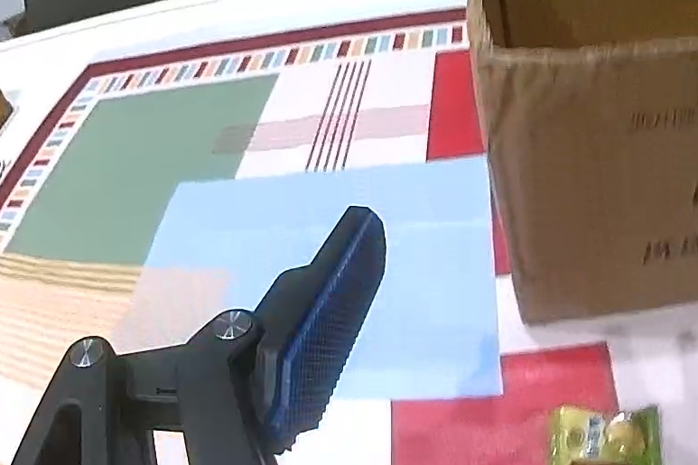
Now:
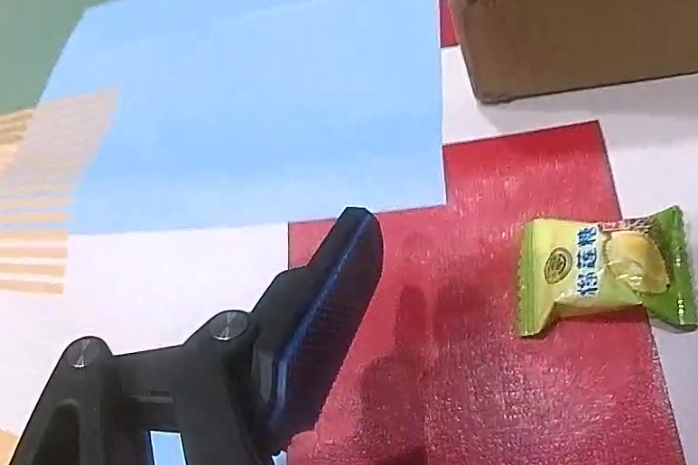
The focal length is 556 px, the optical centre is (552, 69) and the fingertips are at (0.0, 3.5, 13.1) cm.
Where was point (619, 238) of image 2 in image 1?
[615, 423]
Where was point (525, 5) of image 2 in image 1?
[562, 276]
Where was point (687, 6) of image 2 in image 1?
[669, 272]
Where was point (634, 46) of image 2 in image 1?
[634, 293]
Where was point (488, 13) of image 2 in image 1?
[537, 282]
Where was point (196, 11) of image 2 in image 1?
[287, 212]
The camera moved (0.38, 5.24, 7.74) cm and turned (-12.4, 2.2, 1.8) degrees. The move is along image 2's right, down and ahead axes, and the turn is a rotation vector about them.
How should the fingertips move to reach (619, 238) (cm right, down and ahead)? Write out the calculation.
Match in image 1: (615, 423)
Lens distortion: too large to triangulate
Estimated depth ≈ 12.9 cm
Right of the camera ≈ 1.6 cm
Down from the camera ≈ 4.1 cm
Offset = (right, down, depth) - fingertips = (1.6, 4.1, 12.9) - (0.0, 3.5, 13.1) = (1.6, 0.6, -0.2) cm
If I closed now, would that point be between the fingertips? yes
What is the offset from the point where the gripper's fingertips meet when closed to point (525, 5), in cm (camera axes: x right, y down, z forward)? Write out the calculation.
Match in image 1: (562, 276)
Lens distortion: too large to triangulate
Estimated depth ≈ 14.3 cm
Right of the camera = (x - centre x) × depth / focal length = (525 - 552) × 14.3 / 556 = -0.7 cm
Down from the camera = (y - centre y) × depth / focal length = (5 - 69) × 14.3 / 556 = -1.6 cm
Offset = (right, down, depth) - fingertips = (-0.7, -1.6, 14.3) - (0.0, 3.5, 13.1) = (-0.7, -5.1, 1.2) cm
If I closed now, would that point be between the fingertips? no
